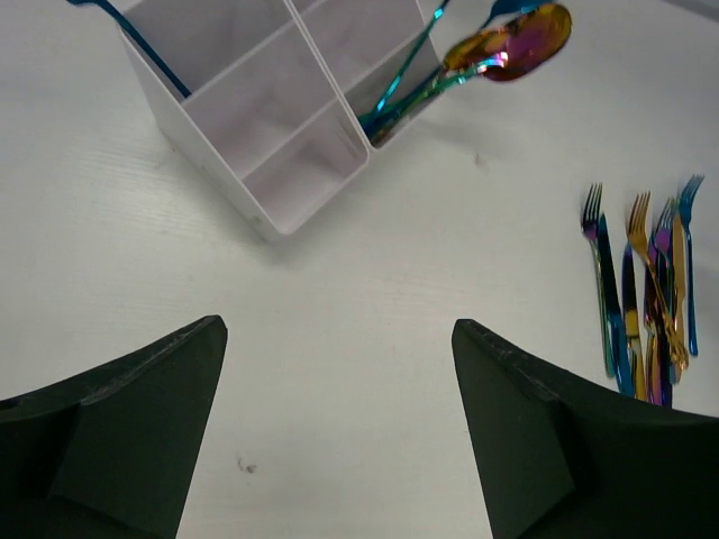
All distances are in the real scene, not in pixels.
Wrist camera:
Prompt: How long would a straight line from point x=673, y=147 to point x=404, y=346 be?
Response: 16.5in

Prompt: What's the distance between point x=487, y=290 and point x=478, y=275?
Response: 0.7in

Prompt: Depth-wise, point x=487, y=290 or point x=673, y=147: which comes first?
Response: Point x=487, y=290

Prompt: what depth is point x=480, y=140 at
Response: 17.4in

